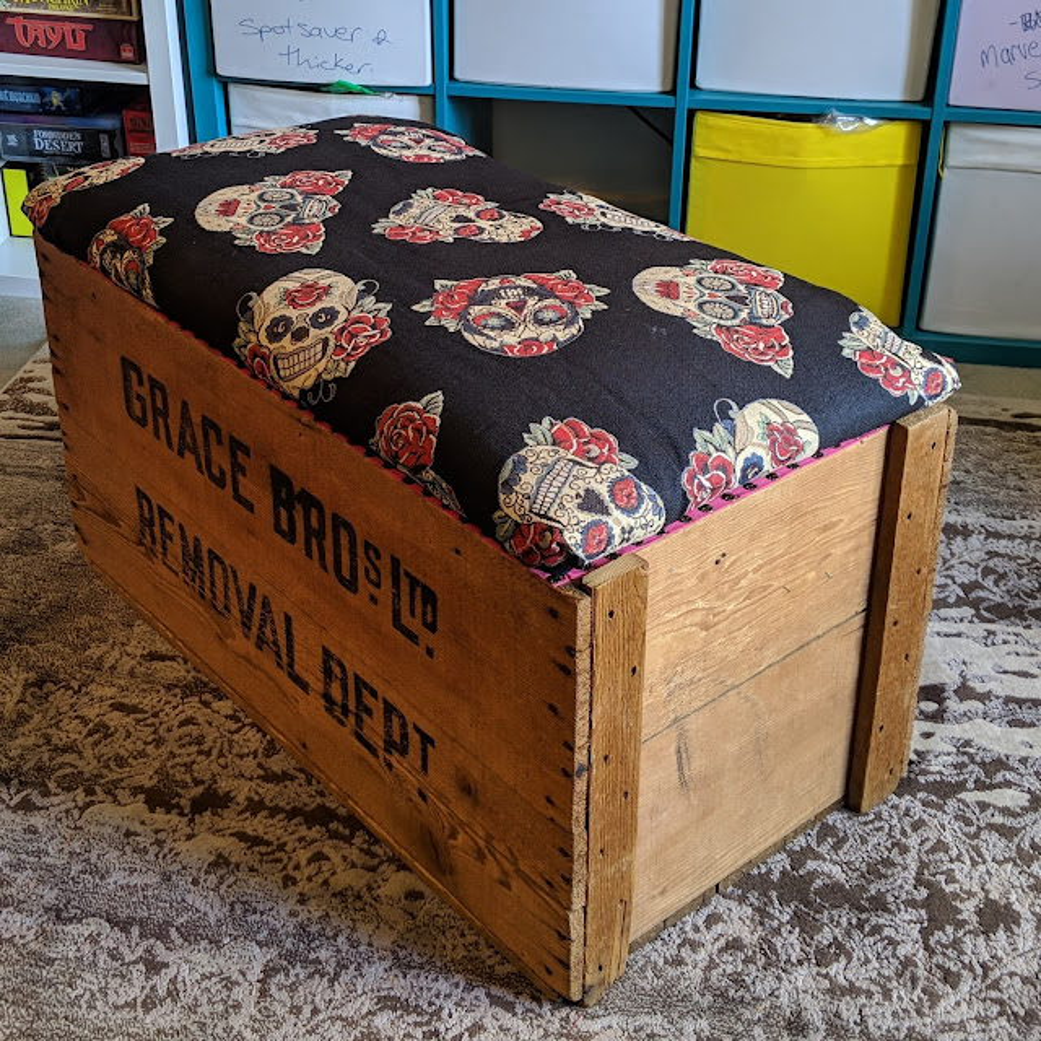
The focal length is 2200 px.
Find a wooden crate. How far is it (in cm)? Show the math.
Location: (500, 656)
Edges: (70, 487), (897, 779)
Apparent span = sqrt((897 - 70)**2 + (779 - 487)**2) = 877 px
Actual span ~ 84.6 cm
Depth = focal length * actual span / apparent span = 2200 * 84.6 / 877 = 212.2 cm
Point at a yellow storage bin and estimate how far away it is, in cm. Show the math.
Location: (809, 200)
Edges: (692, 156), (906, 236)
Apparent span = sqrt((906 - 692)**2 + (236 - 156)**2) = 228 px
Actual span ~ 34.0 cm
Depth = focal length * actual span / apparent span = 2200 * 34.0 / 228 = 328.1 cm
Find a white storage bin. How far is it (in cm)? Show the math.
Location: (314, 106)
Edges: (228, 108), (433, 106)
Apparent span = sqrt((433 - 228)**2 + (108 - 106)**2) = 205 px
Actual span ~ 31.2 cm
Depth = focal length * actual span / apparent span = 2200 * 31.2 / 205 = 334.8 cm
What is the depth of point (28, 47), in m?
3.409
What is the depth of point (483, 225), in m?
2.292
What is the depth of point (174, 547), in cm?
245.0
